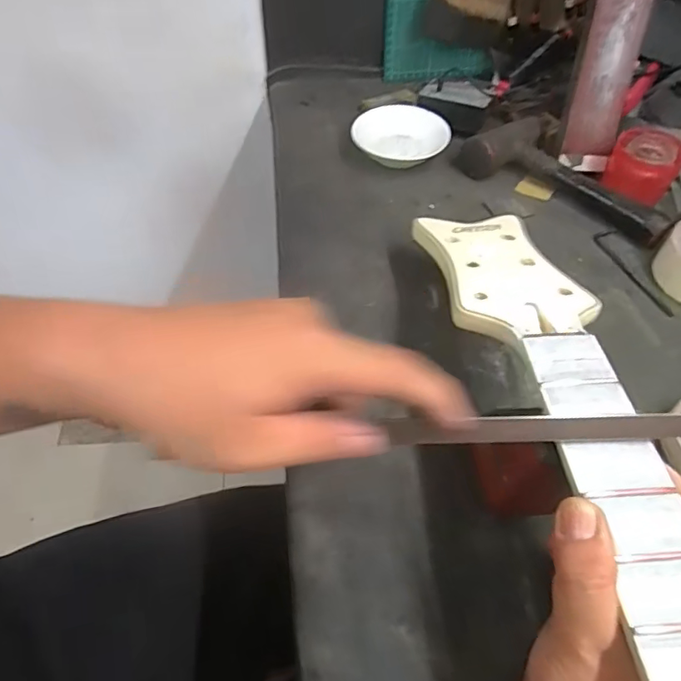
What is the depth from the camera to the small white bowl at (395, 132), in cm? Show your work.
Edges: (349, 135), (452, 135)
Actual size across the view ≈ 11.4 cm
Apparent size = 452 - 349 = 103 px
Focal length ≈ 500 px
Distance = focal length * actual size / apparent size = 500 * 11.4 / 103 = 55.3 cm
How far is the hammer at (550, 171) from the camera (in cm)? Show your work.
Edges: (460, 145), (672, 224)
Actual size across the view ≈ 23.7 cm
Apparent size = sqrt((672 - 460)^2 + (224 - 145)^2) = 226 px
Distance = focal length * actual size / apparent size = 500 * 23.7 / 226 = 52.4 cm
